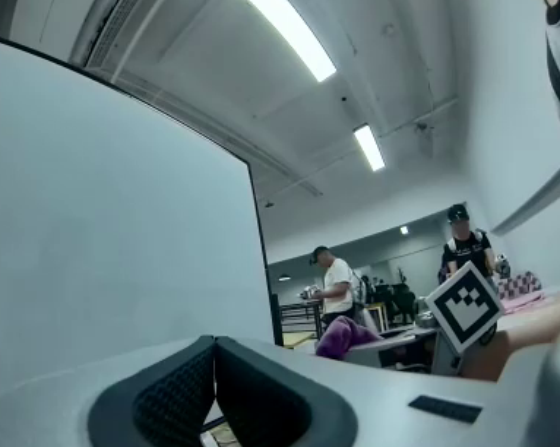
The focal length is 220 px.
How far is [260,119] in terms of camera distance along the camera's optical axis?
9.619 ft

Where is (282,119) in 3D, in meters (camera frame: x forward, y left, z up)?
(3.045, -0.092, 1.483)

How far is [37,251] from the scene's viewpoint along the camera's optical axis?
212 millimetres

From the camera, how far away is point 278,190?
4.694 m

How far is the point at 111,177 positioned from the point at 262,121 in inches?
115.96

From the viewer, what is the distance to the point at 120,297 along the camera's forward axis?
12.75 inches

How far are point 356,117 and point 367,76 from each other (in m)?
0.801

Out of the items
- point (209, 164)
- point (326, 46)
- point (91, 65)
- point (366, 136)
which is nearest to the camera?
point (209, 164)

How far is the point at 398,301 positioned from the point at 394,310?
1300 mm

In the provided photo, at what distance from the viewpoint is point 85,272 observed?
279 millimetres

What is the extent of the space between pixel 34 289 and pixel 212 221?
478 millimetres

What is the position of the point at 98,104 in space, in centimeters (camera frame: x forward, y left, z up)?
(38.7, 43.0, 31.3)

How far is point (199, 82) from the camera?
2.151 metres

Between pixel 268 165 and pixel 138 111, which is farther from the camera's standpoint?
pixel 268 165

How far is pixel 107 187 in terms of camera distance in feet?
1.189

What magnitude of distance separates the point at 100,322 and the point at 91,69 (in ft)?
6.600

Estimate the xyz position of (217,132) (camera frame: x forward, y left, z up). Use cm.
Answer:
(282.9, 81.5, 127.8)

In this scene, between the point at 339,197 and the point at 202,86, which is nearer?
the point at 202,86

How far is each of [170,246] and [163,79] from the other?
2.431m

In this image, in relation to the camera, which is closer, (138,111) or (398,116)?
(138,111)

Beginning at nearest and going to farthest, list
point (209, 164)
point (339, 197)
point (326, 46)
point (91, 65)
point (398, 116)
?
point (209, 164) < point (91, 65) < point (326, 46) < point (398, 116) < point (339, 197)

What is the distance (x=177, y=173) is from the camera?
0.562m

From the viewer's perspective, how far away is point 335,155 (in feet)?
13.605
